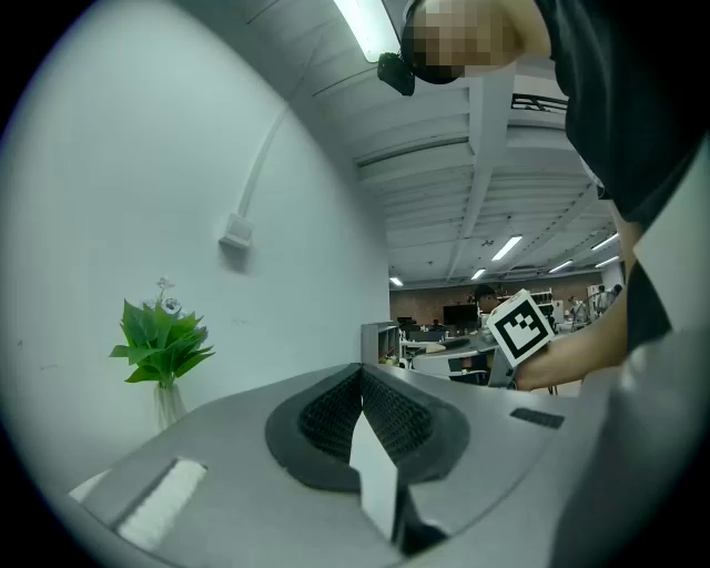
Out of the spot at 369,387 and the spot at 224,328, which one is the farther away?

The spot at 224,328

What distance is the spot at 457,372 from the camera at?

~18.9 cm

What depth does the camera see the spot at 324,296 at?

~88.8 cm

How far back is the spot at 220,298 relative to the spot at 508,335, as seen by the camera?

~24.9 cm

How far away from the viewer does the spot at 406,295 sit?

~519.6 cm

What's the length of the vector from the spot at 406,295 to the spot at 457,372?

~522.1 cm

